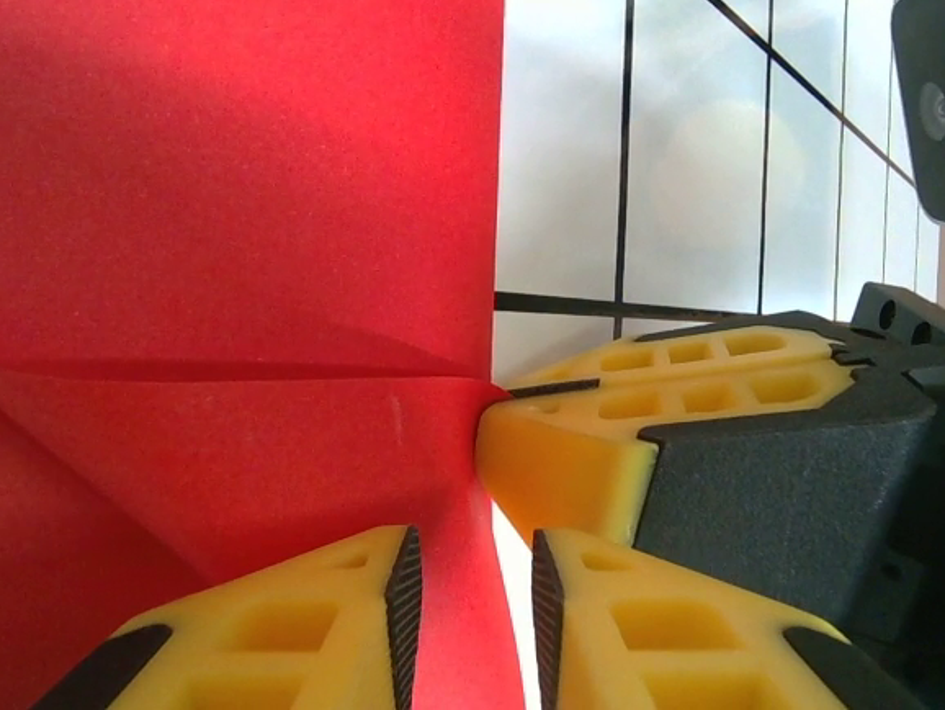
Prompt: Which vertical adjustment, up or down in the camera picture, aims the jaws straight at the red sheet at x=221, y=133?
Response: Up.

Prompt: What lateral offset separates the red sheet at x=221, y=133 from the gripper's fingertips?
Response: Left: 0.036 m.

Prompt: Project the fingertip-to-red sheet at x=221, y=133 vector onto the approach axis: how long is it?
Response: Approximately 0.023 m.

